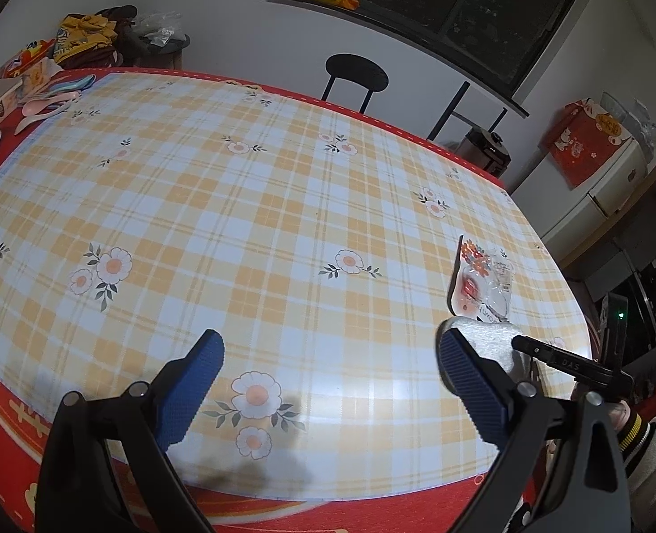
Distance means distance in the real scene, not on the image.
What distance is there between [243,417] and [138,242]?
187mm

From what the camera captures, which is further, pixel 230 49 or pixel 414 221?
pixel 230 49

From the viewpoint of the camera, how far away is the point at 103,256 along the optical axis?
199 mm

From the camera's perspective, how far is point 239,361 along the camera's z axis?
0.203 m

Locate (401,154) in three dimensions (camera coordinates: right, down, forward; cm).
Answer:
(14.0, -21.3, 48.5)

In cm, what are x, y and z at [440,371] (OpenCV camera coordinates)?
(11.7, 11.1, 25.6)

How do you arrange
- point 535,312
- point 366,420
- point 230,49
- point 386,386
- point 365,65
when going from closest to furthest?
point 366,420 < point 386,386 < point 535,312 < point 365,65 < point 230,49

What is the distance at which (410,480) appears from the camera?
7.21 inches

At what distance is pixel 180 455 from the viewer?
145mm

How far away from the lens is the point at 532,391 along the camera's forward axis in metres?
0.061

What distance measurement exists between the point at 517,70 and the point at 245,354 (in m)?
2.020

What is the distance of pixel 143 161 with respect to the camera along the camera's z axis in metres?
0.275

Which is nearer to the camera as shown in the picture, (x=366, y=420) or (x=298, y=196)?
(x=366, y=420)

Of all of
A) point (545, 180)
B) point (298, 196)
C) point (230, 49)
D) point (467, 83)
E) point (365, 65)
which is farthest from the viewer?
point (545, 180)

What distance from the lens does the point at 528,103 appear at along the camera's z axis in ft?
3.781

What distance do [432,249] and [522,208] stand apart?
1728mm

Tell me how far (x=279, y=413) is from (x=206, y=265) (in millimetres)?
145

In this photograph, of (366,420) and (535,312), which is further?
(535,312)

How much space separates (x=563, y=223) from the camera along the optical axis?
47.61 inches

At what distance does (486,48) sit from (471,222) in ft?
4.789

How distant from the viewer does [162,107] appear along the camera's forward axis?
0.345 m

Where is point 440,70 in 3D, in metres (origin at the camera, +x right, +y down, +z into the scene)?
(0.570, -0.992, 1.057)

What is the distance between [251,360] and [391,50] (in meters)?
1.377
